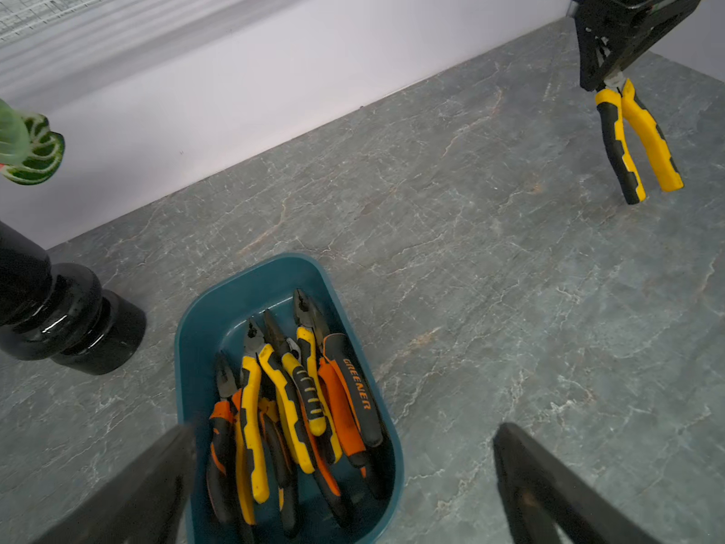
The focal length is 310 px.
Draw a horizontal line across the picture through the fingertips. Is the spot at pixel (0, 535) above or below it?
Below.
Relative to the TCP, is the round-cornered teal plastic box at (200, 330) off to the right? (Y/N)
N.
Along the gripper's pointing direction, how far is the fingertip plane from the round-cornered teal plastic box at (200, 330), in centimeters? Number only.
21
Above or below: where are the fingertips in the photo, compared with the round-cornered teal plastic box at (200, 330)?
Below.
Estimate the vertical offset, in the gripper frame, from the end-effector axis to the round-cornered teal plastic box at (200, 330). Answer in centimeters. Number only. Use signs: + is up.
-12
